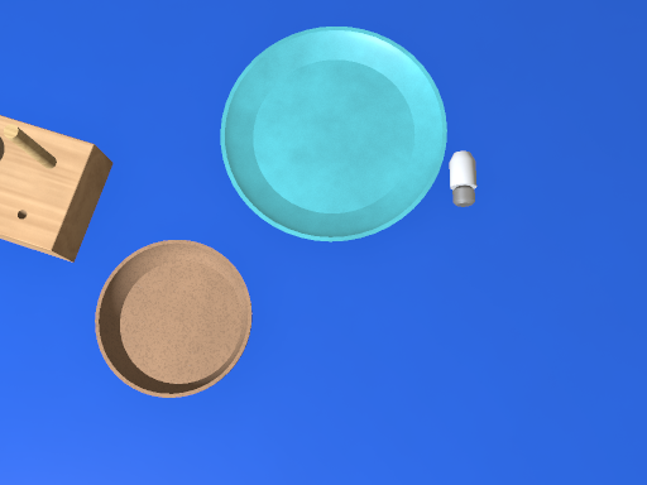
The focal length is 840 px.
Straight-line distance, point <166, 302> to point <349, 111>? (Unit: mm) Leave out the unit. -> 210
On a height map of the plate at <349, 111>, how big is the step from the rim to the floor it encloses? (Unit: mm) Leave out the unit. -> 10
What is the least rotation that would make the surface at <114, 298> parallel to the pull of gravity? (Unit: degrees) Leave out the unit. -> 21
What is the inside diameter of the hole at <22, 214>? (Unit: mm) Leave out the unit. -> 7
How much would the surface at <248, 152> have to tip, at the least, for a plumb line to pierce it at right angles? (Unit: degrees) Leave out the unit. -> 21
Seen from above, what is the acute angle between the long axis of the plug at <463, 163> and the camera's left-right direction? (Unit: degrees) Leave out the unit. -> 90
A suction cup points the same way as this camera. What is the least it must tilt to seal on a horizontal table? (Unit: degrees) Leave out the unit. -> 13
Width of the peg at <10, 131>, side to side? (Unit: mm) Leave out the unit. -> 10
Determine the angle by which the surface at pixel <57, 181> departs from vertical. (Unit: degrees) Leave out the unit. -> 90
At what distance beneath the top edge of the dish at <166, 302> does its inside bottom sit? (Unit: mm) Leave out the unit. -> 25
